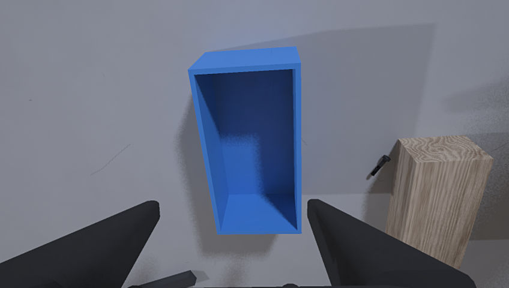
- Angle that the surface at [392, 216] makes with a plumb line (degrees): 0
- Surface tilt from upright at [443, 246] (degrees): 90
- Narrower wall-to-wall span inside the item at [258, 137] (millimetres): 52
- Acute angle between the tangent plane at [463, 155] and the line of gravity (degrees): 0
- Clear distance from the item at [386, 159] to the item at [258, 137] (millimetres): 54
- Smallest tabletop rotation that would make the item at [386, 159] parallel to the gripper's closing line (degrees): 63
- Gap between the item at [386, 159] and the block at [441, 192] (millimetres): 5
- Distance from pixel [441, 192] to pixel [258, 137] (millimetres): 125
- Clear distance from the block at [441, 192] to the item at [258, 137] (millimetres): 71
